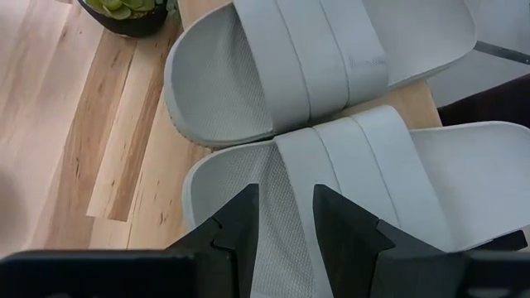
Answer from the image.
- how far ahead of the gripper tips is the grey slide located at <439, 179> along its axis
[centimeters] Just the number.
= 6
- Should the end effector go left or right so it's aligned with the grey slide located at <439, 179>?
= right
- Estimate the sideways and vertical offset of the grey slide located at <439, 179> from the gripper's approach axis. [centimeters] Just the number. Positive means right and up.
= [10, -2]
